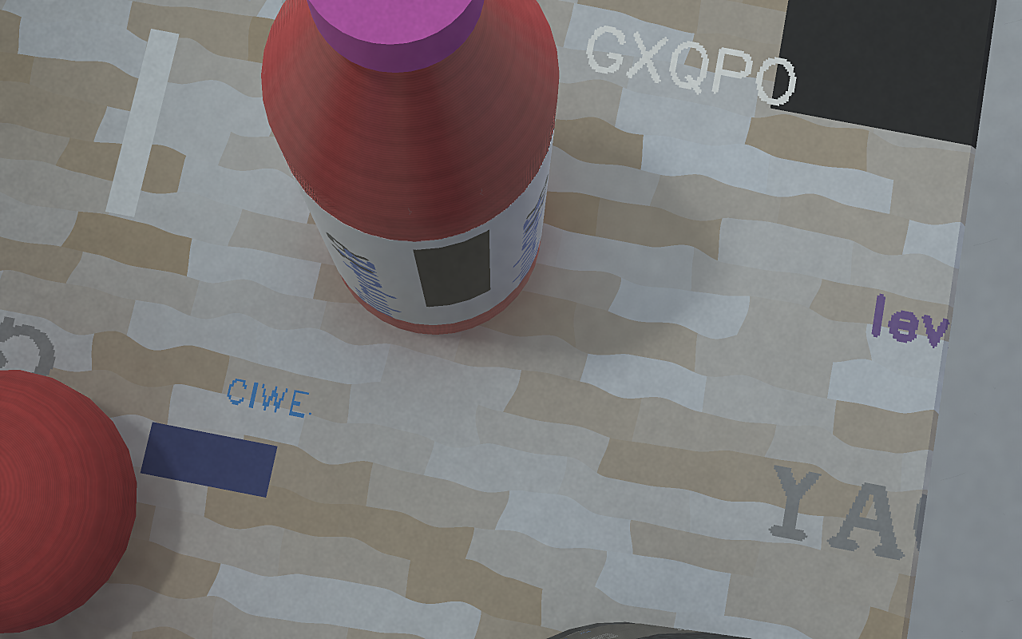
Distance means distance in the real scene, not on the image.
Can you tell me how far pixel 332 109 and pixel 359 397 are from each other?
0.153m

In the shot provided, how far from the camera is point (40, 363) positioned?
0.414 m

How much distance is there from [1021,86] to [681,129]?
2.662 ft

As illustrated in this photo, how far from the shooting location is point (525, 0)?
292 millimetres

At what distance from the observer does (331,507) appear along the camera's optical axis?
40.8 centimetres

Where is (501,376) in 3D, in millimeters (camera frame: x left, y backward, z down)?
(3, -415, 16)

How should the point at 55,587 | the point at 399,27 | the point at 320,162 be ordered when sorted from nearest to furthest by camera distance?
the point at 399,27 → the point at 320,162 → the point at 55,587

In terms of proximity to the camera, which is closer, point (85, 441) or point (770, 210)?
point (85, 441)

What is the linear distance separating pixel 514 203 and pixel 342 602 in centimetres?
14.2

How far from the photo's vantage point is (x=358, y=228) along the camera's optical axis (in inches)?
12.11

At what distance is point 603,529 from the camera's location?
40.7 centimetres

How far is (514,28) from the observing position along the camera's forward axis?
27.8cm

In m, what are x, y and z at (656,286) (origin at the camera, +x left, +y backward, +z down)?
(-0.040, -0.420, -0.009)

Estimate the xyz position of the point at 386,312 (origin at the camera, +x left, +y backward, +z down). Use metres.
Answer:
(0.033, -0.399, -0.002)

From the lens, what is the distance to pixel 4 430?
35.4 centimetres

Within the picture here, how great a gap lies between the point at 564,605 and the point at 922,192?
0.500ft

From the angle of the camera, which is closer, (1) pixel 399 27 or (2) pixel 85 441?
(1) pixel 399 27

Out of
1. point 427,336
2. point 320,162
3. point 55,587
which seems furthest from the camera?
point 427,336

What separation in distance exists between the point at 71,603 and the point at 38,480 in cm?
3.5

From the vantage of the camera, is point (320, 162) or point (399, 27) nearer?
point (399, 27)

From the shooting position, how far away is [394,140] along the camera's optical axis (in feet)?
0.897

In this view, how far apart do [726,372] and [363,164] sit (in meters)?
0.166

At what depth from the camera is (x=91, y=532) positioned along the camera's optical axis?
1.182 ft
